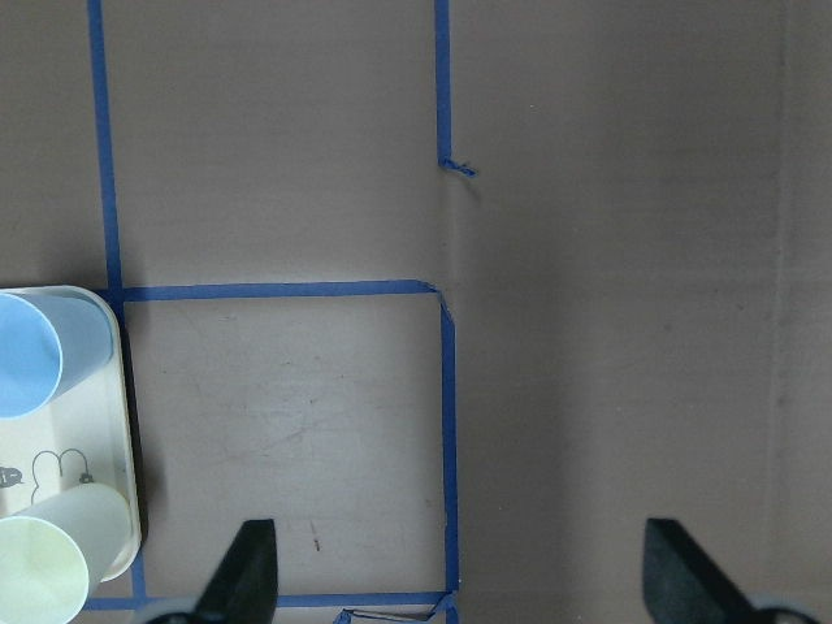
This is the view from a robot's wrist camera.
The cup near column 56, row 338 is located 12.1 in from the end effector's fingertips.
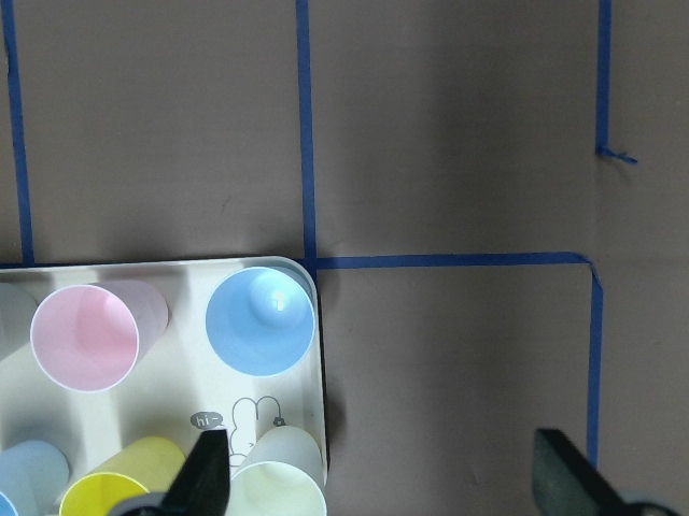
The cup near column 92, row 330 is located 12.6 in from the end effector's fingertips.
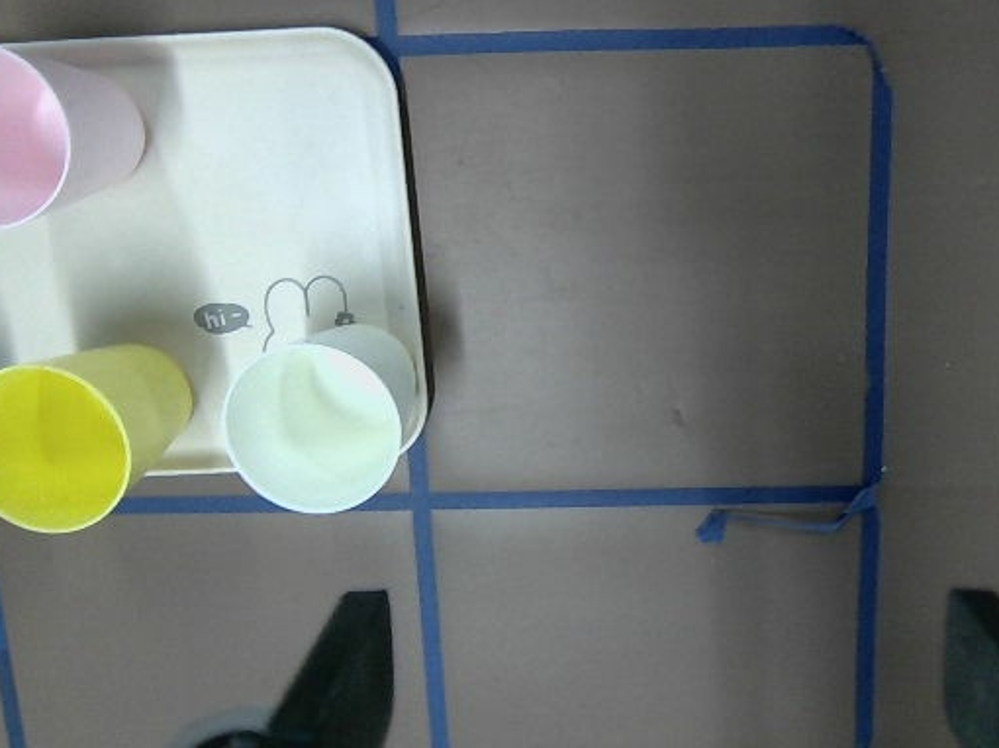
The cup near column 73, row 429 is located 15.8 in from the end effector's fingertips.
